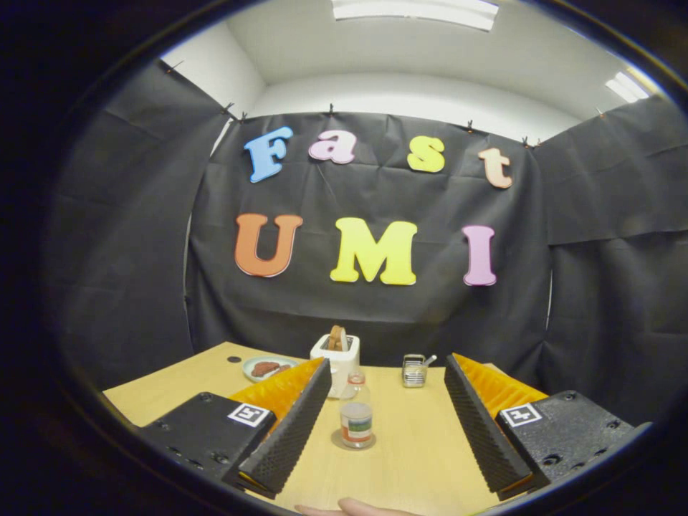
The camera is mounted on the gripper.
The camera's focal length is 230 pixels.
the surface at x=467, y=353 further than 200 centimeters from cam nope
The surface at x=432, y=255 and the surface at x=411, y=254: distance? 9.0 centimeters
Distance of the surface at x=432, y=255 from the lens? 93.0 centimeters
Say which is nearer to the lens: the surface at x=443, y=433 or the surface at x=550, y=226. the surface at x=443, y=433
